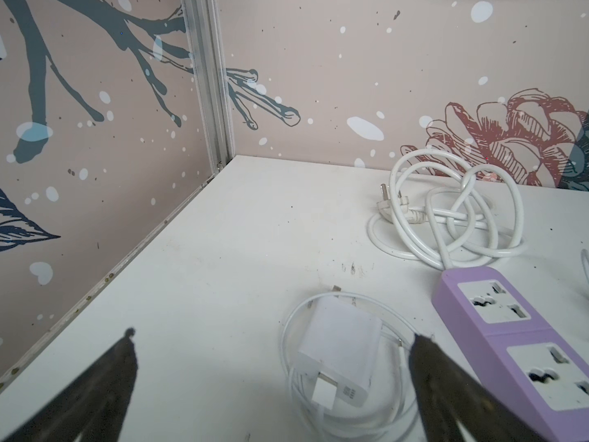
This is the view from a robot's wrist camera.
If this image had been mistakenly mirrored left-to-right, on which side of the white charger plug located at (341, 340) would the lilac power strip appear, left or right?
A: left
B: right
A

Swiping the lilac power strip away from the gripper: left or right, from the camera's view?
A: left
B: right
B

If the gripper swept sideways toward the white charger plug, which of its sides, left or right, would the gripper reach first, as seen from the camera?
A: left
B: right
A

